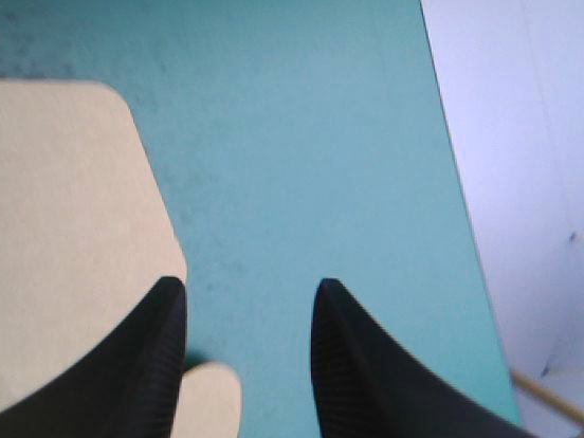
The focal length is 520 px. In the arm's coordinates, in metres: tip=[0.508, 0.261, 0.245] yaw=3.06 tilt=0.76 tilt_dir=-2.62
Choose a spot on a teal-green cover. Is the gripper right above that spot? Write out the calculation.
Teal-green cover: at (272, 70)
Going straight down, the gripper lands at: (44, 253)
Gap right in the picture ≈ 0.126 m
Gap up in the picture ≈ 0.104 m
Picture right, in the arm's axes = (cos(yaw), sin(yaw)) = (cos(3.06), sin(3.06)) = (-0.997, 0.082)
Picture up, in the arm's axes = (-sin(yaw), cos(yaw)) = (-0.082, -0.997)
Move = gap right * picture right + gap up * picture up = 0.126 * (-0.997, 0.082) + 0.104 * (-0.082, -0.997) = (-0.134, -0.093) m
Goal = tip + move = (0.508, 0.261) + (-0.134, -0.093) = (0.374, 0.168) m
Length of the move = sqrt((-0.134)^2 + (-0.093)^2) = 0.163 m
Lined up (within 0.02 m)? 0.163 >= 0.02, so no
